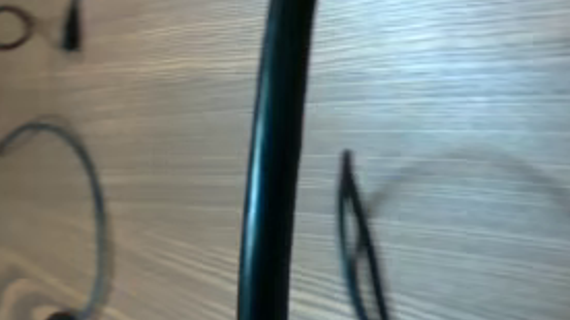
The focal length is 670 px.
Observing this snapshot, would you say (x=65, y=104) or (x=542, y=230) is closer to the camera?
(x=542, y=230)

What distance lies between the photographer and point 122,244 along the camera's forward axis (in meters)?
0.54

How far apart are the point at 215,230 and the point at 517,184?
0.22m

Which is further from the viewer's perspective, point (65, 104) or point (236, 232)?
point (65, 104)

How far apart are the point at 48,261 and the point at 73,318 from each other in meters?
0.07

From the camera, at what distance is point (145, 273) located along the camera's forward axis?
0.53 m

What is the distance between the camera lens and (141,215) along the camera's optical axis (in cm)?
52.6

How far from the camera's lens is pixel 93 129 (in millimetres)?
567

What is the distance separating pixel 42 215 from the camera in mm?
639

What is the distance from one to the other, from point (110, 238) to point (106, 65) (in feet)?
0.47

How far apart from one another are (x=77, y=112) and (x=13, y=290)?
233 mm

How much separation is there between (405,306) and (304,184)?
0.10m

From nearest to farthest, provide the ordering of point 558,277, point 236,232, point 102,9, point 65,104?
point 558,277 < point 236,232 < point 102,9 < point 65,104

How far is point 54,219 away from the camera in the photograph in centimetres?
62.3

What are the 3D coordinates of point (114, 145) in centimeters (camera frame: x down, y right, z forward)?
(-1.1, -14.1, 54.8)

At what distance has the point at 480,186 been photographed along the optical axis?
0.33 m

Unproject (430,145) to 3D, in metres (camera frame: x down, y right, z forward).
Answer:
(-0.007, 0.074, 0.347)

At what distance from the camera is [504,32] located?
1.045 feet

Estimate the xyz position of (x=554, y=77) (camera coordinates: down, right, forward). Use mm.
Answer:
(-36, 120, 304)

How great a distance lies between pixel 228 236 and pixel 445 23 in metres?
0.20

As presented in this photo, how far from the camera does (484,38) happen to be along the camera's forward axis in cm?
32.6

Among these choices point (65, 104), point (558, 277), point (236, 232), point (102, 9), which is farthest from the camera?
point (65, 104)
